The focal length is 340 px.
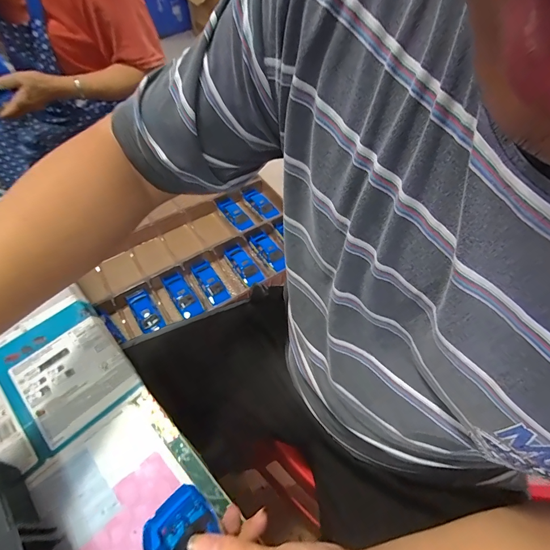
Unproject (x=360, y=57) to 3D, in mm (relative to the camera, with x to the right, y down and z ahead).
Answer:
(52, -132, 206)

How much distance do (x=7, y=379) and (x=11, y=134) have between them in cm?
93.5

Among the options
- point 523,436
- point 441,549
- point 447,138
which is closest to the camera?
point 447,138

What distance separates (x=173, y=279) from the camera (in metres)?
0.751

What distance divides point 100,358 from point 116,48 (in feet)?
2.380

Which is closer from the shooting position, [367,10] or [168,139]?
[367,10]

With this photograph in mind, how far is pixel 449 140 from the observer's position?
185 millimetres

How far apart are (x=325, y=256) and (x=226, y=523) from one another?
222 millimetres

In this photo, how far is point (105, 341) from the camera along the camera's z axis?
1.283 ft

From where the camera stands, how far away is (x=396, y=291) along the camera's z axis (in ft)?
0.837

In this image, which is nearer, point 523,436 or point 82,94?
point 523,436

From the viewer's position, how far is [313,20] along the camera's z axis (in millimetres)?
207

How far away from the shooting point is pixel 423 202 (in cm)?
20.4

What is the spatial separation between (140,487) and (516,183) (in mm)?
371

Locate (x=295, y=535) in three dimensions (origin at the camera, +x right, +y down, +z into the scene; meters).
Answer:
(0.052, 0.671, 0.872)

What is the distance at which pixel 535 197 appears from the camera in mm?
164

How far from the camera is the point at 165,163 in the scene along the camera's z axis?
29.8 centimetres

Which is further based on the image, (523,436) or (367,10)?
(523,436)

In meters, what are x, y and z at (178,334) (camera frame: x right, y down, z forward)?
(-0.144, 0.090, 0.508)

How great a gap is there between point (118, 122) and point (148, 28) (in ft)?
2.173

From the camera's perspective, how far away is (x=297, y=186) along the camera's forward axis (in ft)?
0.910

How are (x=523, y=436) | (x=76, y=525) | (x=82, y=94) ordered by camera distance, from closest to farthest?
(x=523, y=436)
(x=76, y=525)
(x=82, y=94)

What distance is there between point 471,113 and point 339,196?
92 millimetres
